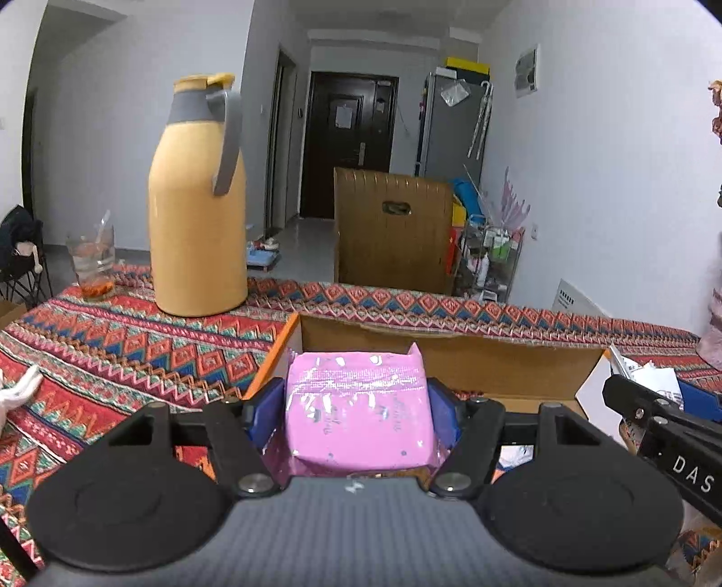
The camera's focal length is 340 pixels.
Along the camera's depth axis, how much farther is the spot at pixel (451, 279) than the spot at pixel (531, 471)? Approximately 5.8 ft
Who's closer to the camera, the spot at pixel (244, 76) or the spot at pixel (589, 244)? The spot at pixel (589, 244)
Along the viewing direction, how far away is the spot at pixel (520, 110)? Approximately 5.8 ft
depth check: the spot at pixel (280, 186) vs the spot at pixel (100, 148), which is farther The spot at pixel (280, 186)
Tell me the distance between the spot at pixel (451, 279) and the spot at pixel (589, 244). Approximately 2.7 ft
How much is the distance from the spot at pixel (100, 148) to the spot at pixel (244, 76)? Approximately 5.0 ft
If you measured straight from the spot at pixel (520, 110) to the spot at pixel (280, 186) with a ruler, what would you get? Approximately 8.7 ft
